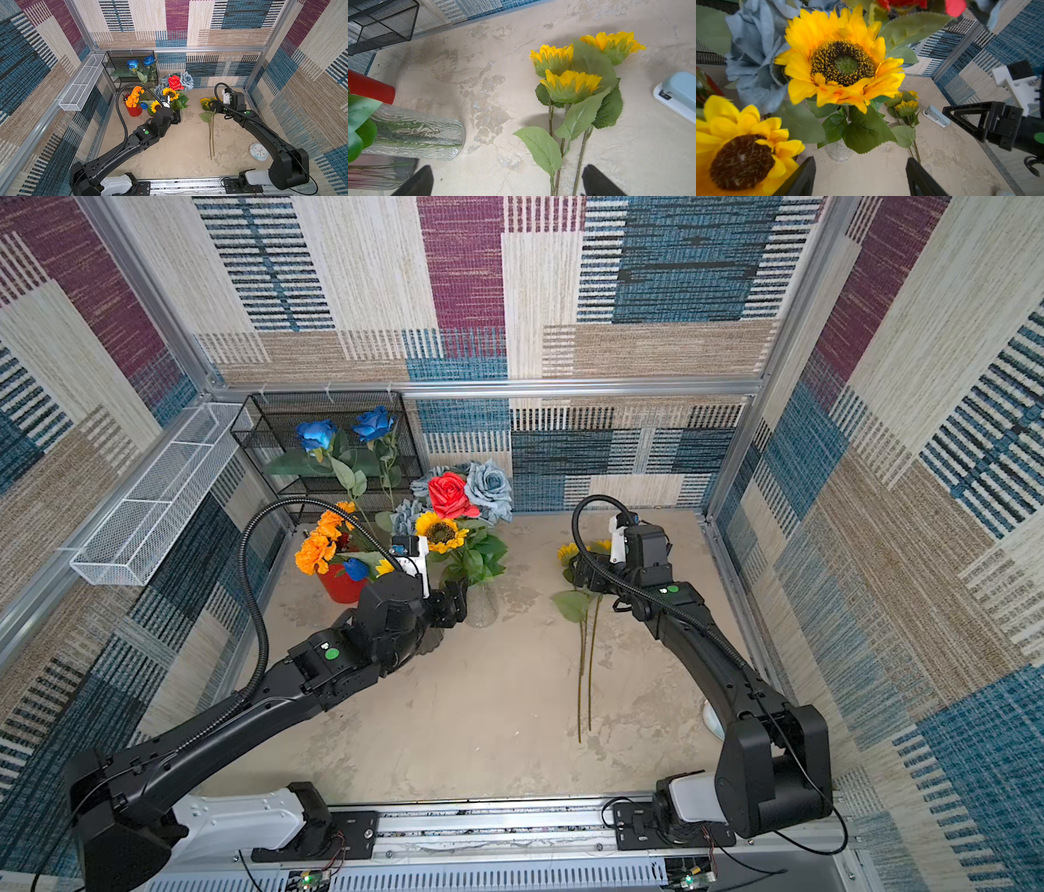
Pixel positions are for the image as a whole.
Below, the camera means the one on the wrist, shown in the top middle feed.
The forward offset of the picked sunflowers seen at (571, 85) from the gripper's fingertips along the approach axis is 13.9 centimeters.
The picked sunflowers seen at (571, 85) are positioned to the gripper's right.
